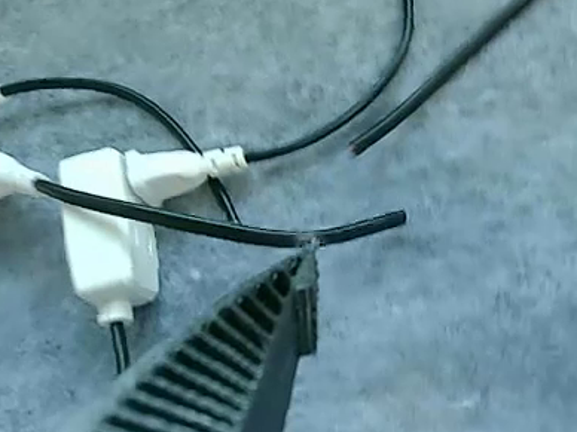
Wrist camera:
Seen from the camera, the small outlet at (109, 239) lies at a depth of 21.6 cm.
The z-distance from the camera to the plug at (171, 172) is 22.6 cm.
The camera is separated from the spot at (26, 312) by 24.7 cm.
